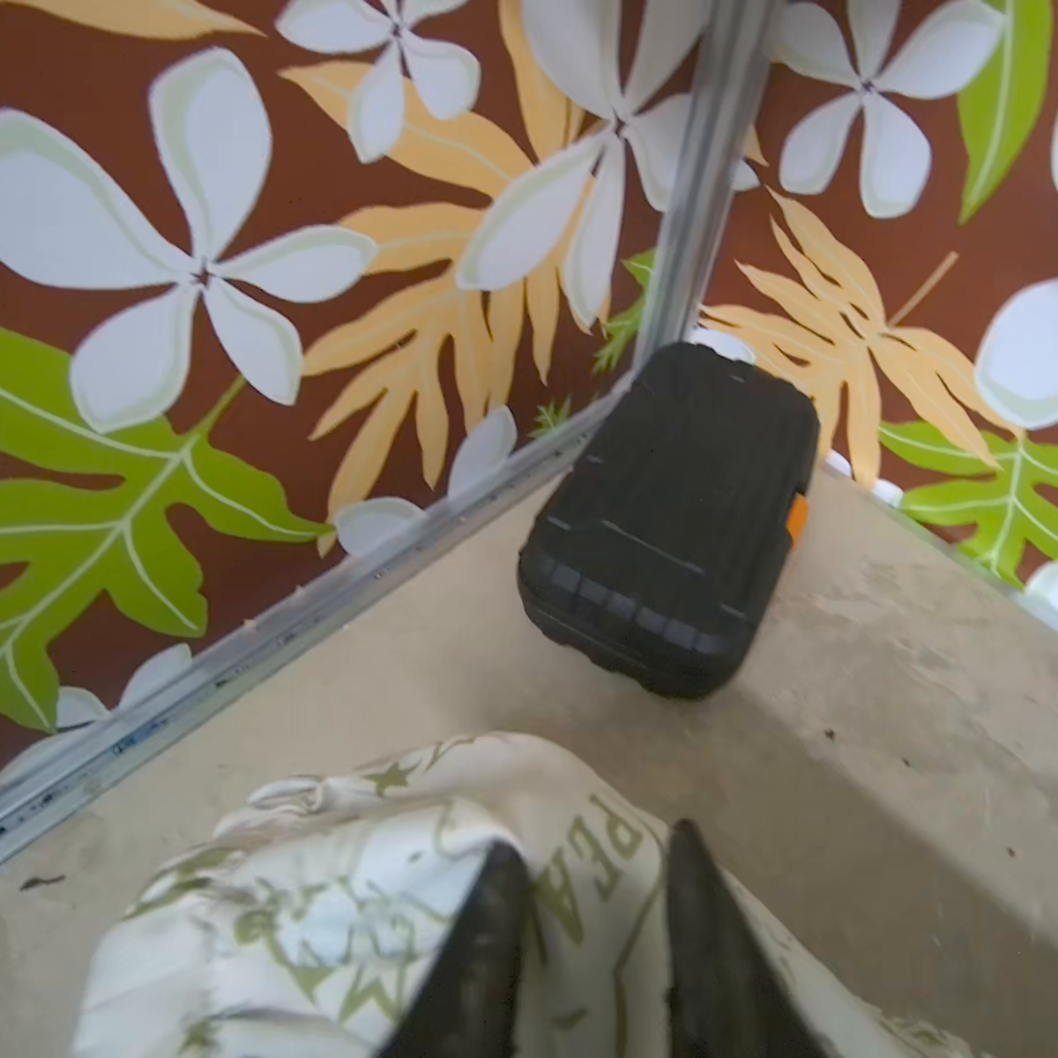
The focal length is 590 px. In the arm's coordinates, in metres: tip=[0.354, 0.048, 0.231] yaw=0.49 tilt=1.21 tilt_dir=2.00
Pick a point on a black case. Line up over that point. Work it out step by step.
Black case: at (668, 540)
Spot straight below the gripper: (593, 861)
Gap right in the image ≈ 0.065 m
Gap up in the image ≈ 0.192 m
Image right, in the arm's axes = (cos(yaw), sin(yaw)) = (cos(0.49), sin(0.49)) = (0.882, 0.471)
Image up, in the arm's axes = (-sin(yaw), cos(yaw)) = (-0.471, 0.882)
Move = gap right × image right + gap up × image up = 0.065 × (0.882, 0.471) + 0.192 × (-0.471, 0.882) = (-0.033, 0.200) m
New position = tip + move = (0.354, 0.048) + (-0.033, 0.200) = (0.321, 0.248) m
Distance to move = √((-0.033)² + 0.200²) = 0.203 m
Lined up to begin with (within 0.02 m)? 0.203 ≥ 0.02, so no
